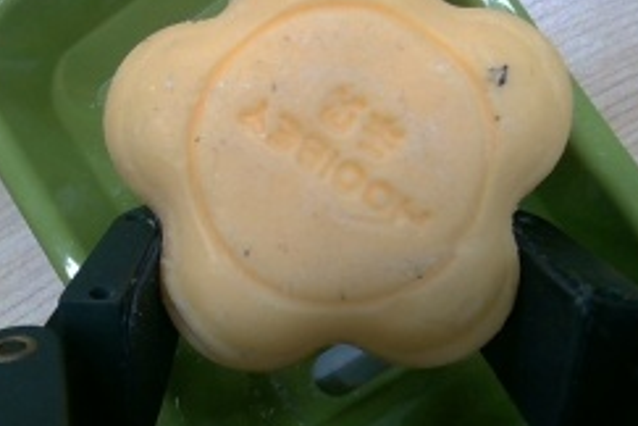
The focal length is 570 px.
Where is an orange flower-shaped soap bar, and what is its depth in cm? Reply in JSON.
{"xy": [340, 119], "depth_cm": 6.7}
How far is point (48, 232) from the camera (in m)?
0.097
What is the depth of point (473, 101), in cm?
6.6
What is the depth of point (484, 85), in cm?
6.7
